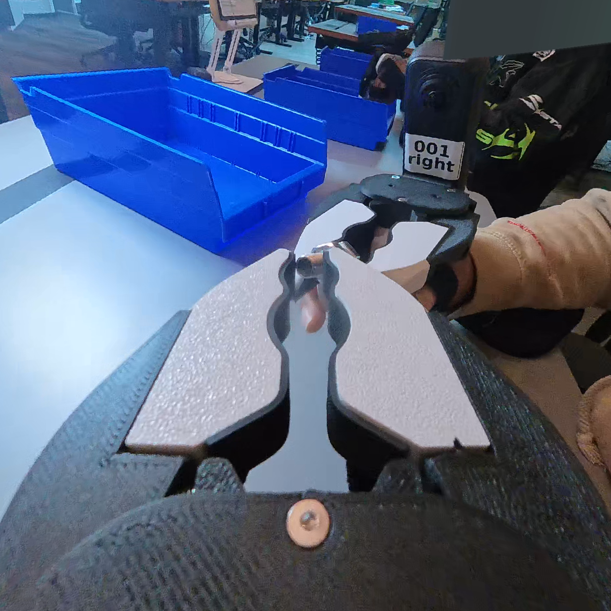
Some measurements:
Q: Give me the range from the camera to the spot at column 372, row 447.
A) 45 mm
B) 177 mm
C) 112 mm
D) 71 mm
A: D
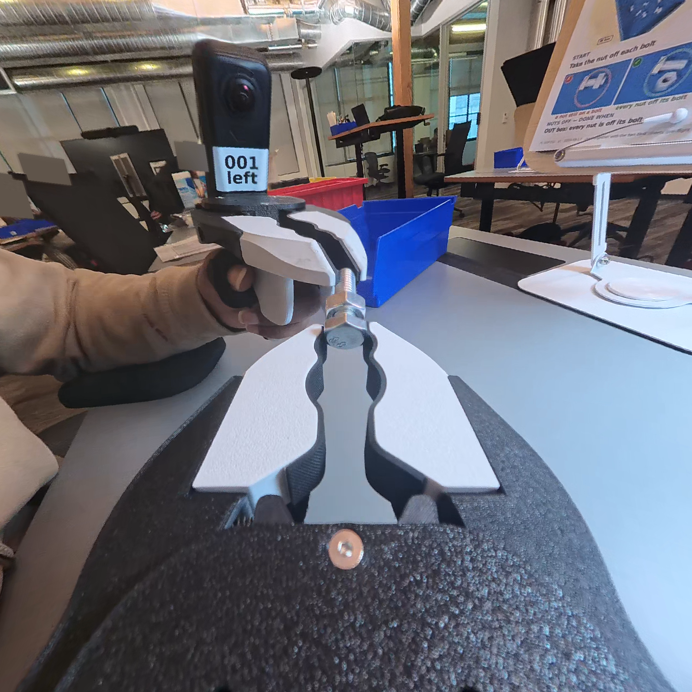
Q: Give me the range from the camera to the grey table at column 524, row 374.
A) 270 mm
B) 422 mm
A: A
